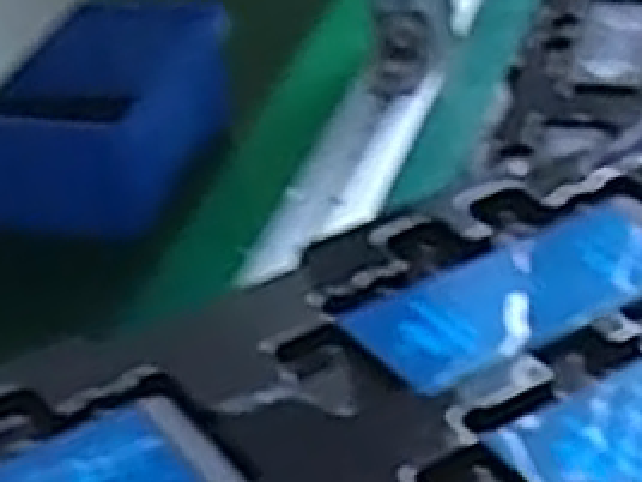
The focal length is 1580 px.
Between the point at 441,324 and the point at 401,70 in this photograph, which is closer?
the point at 441,324

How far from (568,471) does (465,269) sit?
0.088 meters

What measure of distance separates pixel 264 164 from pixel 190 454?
443 millimetres

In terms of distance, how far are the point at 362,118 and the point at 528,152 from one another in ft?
0.340

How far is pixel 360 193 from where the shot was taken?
0.771m

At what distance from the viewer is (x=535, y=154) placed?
2.498 feet

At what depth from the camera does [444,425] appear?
36.9cm

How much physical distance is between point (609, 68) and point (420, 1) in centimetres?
10.8

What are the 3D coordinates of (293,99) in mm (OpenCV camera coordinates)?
(-14, -76, 860)

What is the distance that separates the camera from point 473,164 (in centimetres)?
76.8

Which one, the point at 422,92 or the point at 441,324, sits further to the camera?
the point at 422,92

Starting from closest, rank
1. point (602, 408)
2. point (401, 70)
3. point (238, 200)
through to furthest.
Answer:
point (602, 408), point (238, 200), point (401, 70)

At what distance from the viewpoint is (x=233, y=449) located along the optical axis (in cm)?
37.0

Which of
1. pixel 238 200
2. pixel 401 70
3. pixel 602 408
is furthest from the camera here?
pixel 401 70

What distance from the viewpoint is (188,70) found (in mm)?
780

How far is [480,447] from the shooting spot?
36.2cm

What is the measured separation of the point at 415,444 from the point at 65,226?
0.400m

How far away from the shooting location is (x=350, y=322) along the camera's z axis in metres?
0.411

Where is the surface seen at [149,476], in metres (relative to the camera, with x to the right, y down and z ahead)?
(-0.039, 0.054, 0.365)

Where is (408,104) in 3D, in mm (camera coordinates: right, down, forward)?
(46, -72, 838)

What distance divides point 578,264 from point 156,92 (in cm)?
37.5

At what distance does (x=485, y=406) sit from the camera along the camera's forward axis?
37.3cm
